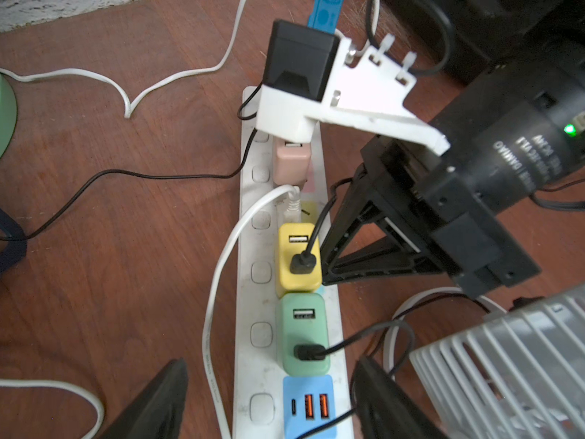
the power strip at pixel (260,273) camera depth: 0.184 m
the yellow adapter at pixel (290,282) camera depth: 0.142 m
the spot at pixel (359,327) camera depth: 0.208 m
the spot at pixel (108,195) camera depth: 0.218 m
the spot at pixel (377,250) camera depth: 0.171 m
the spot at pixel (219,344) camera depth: 0.188 m
